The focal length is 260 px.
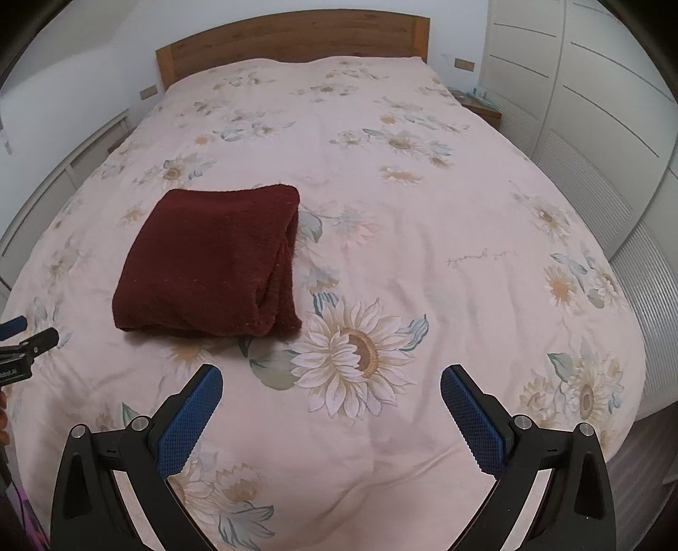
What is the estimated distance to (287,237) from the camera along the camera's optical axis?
1.129ft

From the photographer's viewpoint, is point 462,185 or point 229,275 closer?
point 229,275

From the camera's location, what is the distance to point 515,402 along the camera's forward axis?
226mm

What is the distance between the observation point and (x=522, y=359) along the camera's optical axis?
25.2cm

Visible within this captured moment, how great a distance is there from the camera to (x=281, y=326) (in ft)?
0.913

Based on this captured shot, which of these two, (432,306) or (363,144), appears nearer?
(432,306)

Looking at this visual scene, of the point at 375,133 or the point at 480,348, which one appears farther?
the point at 375,133

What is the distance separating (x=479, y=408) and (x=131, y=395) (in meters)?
0.364

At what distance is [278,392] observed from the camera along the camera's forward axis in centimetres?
25.3

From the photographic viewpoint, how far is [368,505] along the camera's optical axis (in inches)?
7.22

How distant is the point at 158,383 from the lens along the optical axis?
25.2cm

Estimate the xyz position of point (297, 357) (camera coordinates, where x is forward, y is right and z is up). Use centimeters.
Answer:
(27.4, -3.9, -7.4)

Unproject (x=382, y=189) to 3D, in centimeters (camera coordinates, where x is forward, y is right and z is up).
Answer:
(42.5, 8.3, 17.1)

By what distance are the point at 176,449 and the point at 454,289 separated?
1.079 feet

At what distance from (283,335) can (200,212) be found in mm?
200

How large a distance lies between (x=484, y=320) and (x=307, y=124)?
0.653m

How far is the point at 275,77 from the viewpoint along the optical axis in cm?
94.3

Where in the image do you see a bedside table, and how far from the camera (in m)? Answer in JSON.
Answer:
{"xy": [483, 108], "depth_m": 1.240}
